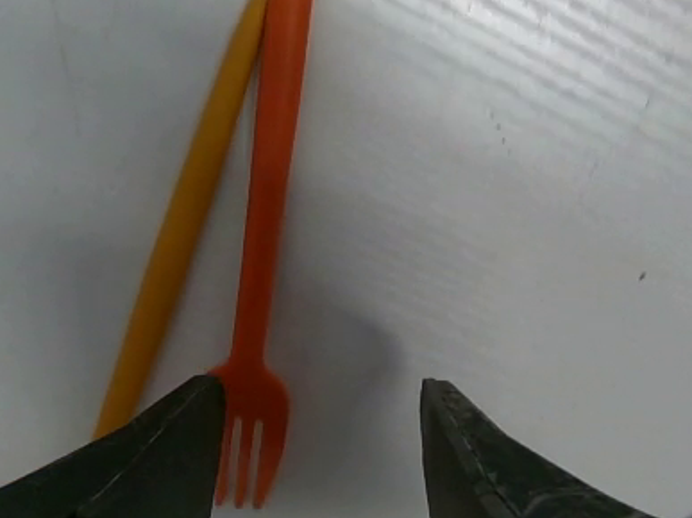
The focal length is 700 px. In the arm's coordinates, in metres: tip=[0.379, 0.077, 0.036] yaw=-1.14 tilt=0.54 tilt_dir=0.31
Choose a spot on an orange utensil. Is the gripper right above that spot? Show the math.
Orange utensil: at (256, 393)
Going straight down, the gripper lands at: (316, 353)
Gap right in the picture ≈ -0.016 m
Gap up in the picture ≈ -0.010 m
Picture right, in the arm's axes = (cos(yaw), sin(yaw)) = (cos(-1.14), sin(-1.14)) = (0.418, -0.909)
Picture up, in the arm's axes = (-sin(yaw), cos(yaw)) = (0.909, 0.418)
Move = gap right · picture right + gap up · picture up = -0.016 · (0.418, -0.909) + (-0.010) · (0.909, 0.418) = (-0.016, 0.010) m
New position = tip + move = (0.379, 0.077) + (-0.016, 0.010) = (0.363, 0.087) m
Distance to move = √((-0.016)² + 0.010²) = 0.019 m
Lined up (within 0.02 m)? 0.019 < 0.02, so yes
